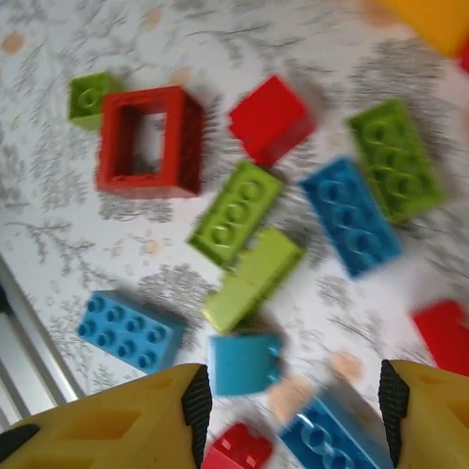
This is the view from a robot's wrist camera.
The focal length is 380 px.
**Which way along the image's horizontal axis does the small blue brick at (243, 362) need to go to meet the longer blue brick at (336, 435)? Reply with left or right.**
Right.

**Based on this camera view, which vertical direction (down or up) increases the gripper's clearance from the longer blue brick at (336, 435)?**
Up.

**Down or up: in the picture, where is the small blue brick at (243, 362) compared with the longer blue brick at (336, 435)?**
Up.

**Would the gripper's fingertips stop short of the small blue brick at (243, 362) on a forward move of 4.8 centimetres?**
Yes.

